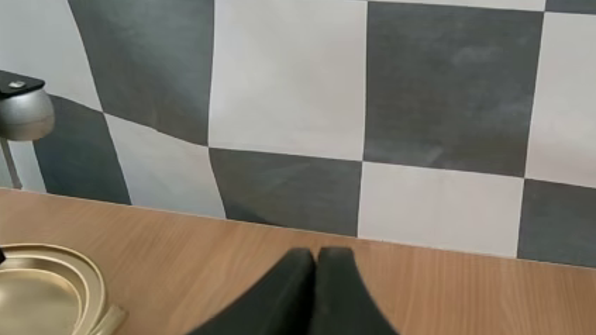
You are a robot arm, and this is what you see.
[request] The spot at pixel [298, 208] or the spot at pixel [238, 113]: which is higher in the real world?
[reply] The spot at pixel [238, 113].
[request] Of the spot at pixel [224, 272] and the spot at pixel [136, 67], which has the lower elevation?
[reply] The spot at pixel [224, 272].
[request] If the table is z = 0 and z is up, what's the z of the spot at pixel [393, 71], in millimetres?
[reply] 165 millimetres.
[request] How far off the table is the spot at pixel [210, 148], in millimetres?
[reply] 69 millimetres.
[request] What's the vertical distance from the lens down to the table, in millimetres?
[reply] 344 millimetres.
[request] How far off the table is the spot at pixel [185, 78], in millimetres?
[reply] 140 millimetres.
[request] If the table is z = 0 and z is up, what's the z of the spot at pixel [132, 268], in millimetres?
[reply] 0 millimetres.
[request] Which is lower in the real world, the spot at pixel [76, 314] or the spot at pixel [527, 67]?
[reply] The spot at pixel [76, 314].
